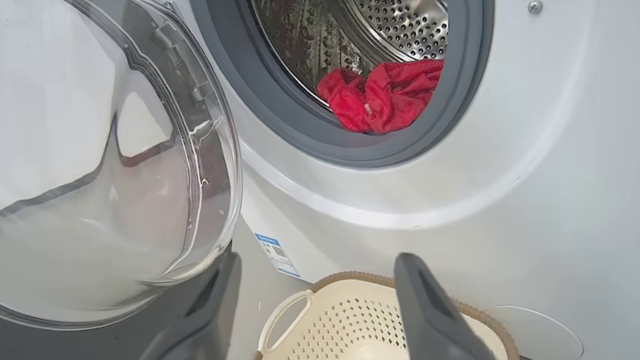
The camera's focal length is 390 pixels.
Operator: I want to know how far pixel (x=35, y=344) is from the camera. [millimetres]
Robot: 247 mm
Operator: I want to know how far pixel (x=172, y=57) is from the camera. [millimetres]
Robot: 360 mm
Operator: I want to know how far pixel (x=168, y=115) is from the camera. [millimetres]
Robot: 343 mm
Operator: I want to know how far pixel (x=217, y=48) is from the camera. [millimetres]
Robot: 502 mm
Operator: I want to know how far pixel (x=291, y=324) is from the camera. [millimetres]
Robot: 549 mm
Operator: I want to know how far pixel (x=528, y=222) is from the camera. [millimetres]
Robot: 361 mm
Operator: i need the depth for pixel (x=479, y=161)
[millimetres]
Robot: 376 mm
